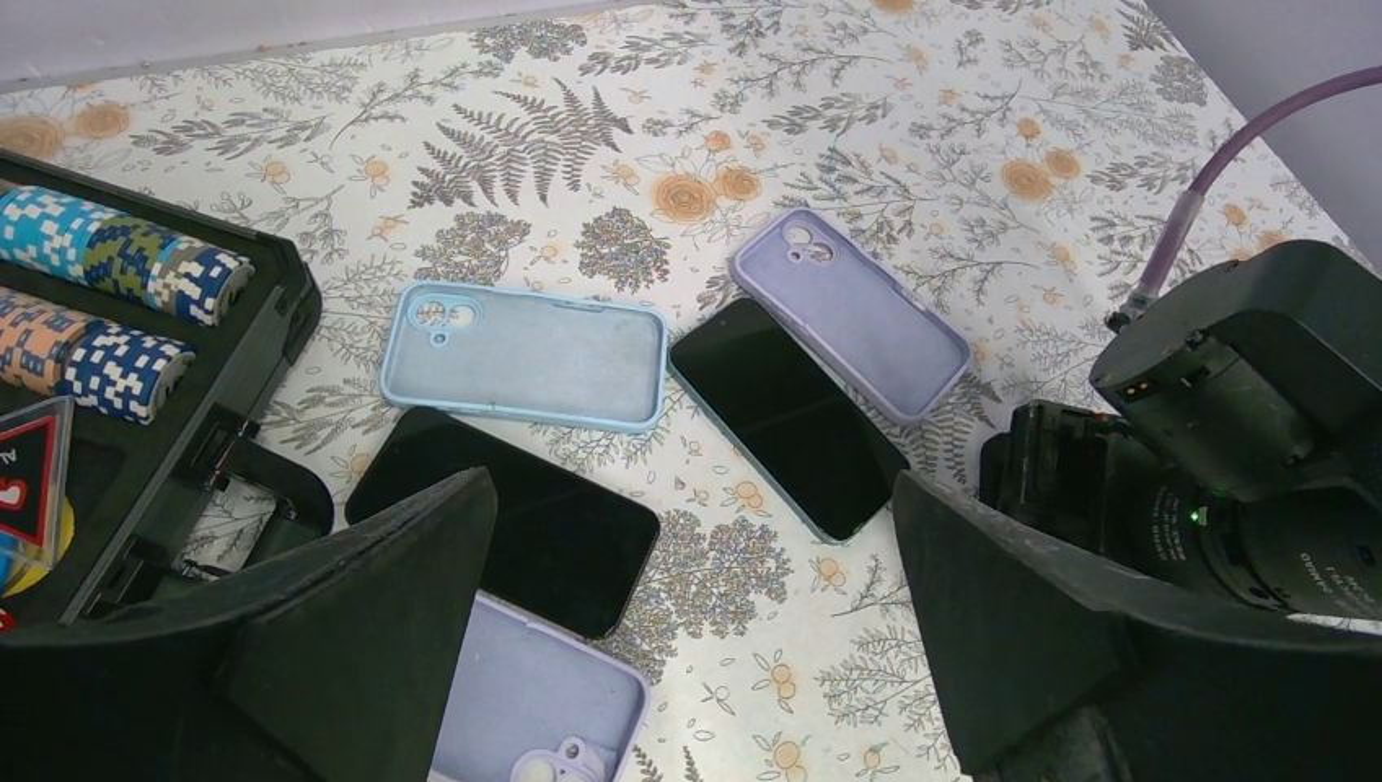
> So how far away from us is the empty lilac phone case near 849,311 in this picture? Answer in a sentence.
The empty lilac phone case near 849,311 appears at a camera distance of 44.0 cm.
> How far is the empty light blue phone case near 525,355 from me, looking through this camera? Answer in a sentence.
In camera coordinates, the empty light blue phone case near 525,355 has a depth of 39.4 cm.
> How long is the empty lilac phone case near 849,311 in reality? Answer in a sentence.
The estimate for the length of the empty lilac phone case near 849,311 is 15.6 cm.
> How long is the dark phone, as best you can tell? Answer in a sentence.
Lengthwise, the dark phone comes in at around 14.4 cm.
